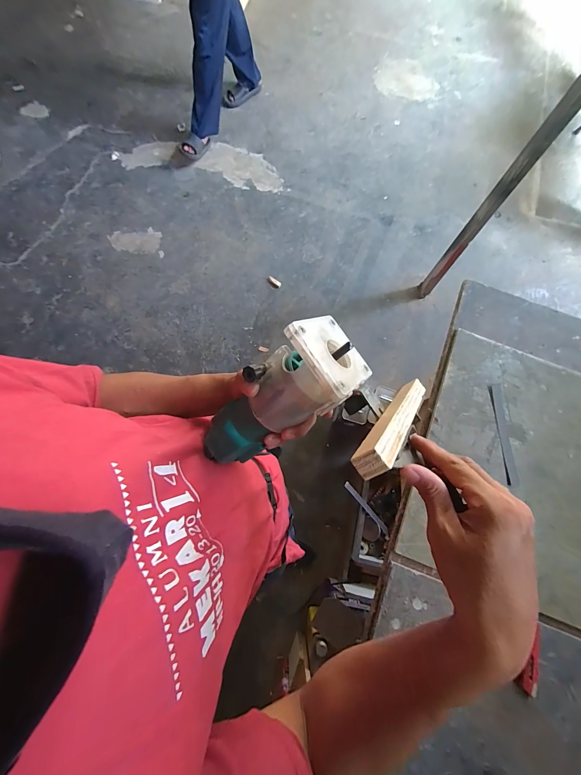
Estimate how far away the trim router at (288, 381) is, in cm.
33.7
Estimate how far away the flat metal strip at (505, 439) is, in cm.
65.2
